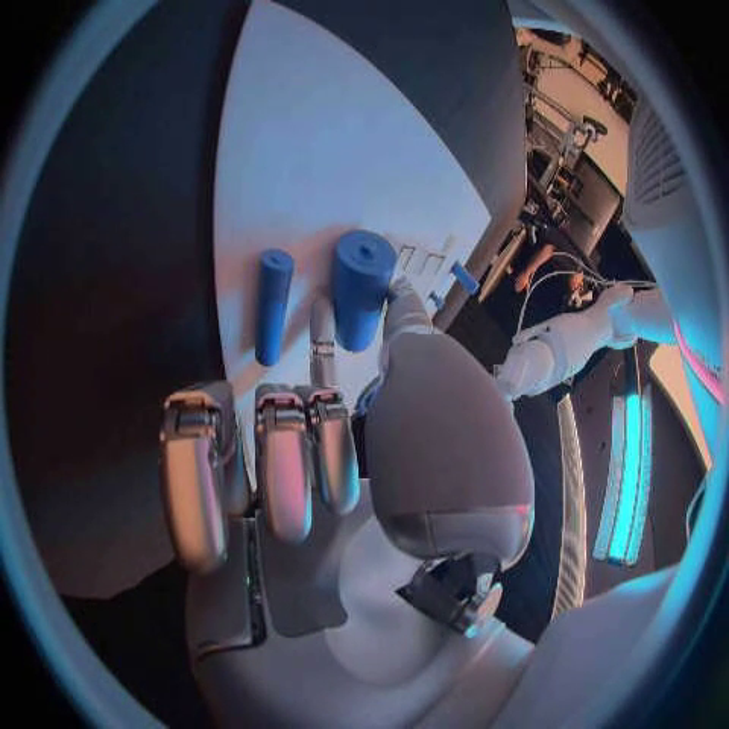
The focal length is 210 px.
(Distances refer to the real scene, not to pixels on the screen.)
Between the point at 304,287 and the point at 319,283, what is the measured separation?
1.1 centimetres

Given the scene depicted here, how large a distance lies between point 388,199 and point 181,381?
0.147 meters

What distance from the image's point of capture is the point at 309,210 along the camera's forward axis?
0.267ft

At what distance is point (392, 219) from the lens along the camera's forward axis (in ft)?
0.405

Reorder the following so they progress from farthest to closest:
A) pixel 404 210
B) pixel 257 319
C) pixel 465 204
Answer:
pixel 465 204
pixel 404 210
pixel 257 319

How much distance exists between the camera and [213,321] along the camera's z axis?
85mm

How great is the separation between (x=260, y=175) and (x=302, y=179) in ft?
0.061

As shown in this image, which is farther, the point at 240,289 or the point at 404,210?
the point at 404,210

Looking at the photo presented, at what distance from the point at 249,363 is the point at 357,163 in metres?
0.107

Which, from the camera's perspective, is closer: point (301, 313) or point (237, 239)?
point (237, 239)

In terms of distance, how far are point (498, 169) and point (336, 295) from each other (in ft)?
0.877

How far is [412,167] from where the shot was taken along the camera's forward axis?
103mm

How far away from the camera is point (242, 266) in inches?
2.99

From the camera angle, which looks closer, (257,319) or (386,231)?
(257,319)

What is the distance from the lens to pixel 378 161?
0.086m

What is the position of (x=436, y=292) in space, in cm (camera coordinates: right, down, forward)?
(11.1, -8.1, 27.9)

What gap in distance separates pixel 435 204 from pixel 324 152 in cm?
11.3

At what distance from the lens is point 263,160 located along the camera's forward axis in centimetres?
5.5

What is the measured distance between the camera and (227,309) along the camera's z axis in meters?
0.082

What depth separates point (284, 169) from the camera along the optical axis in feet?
0.204

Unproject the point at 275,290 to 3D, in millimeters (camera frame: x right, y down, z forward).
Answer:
(-36, -24, 82)

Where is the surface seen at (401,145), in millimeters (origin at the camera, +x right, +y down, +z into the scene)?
(23, -95, 86)

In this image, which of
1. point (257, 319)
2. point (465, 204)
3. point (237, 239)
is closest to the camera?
point (237, 239)
